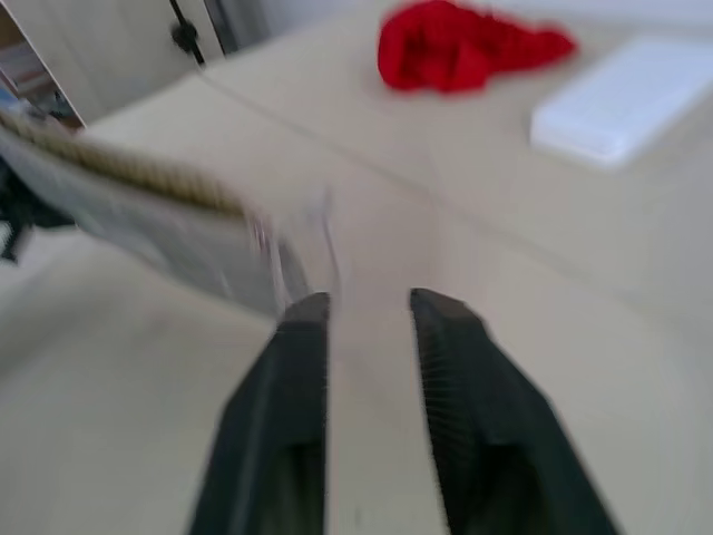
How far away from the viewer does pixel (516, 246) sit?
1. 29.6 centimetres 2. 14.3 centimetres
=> 1. 29.6 centimetres
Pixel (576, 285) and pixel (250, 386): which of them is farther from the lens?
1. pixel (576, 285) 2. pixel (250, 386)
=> 1. pixel (576, 285)
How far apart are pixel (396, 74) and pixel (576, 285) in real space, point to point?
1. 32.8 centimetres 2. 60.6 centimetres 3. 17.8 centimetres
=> 1. 32.8 centimetres
